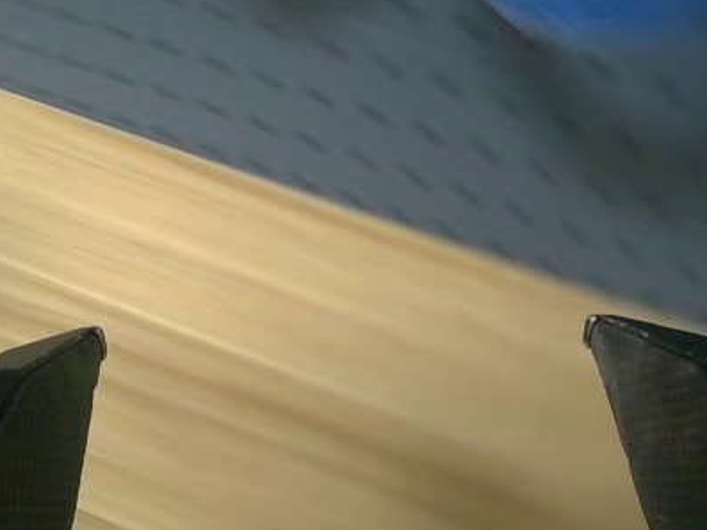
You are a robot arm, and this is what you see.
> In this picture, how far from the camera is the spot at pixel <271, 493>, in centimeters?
Seen from the camera, the spot at pixel <271, 493> lies at a depth of 23.8 centimeters.
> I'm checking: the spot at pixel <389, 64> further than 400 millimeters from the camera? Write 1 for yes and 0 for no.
0
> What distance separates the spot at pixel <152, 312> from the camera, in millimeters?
The spot at pixel <152, 312> appears at a camera distance of 277 millimeters.
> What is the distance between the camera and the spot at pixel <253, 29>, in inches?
Along the camera's viewing axis, the spot at pixel <253, 29> is 10.8 inches out.
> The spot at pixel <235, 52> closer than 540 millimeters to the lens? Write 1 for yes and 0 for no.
1
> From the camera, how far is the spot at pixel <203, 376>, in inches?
Relative to the camera, the spot at pixel <203, 376> sits at a depth of 10.4 inches.
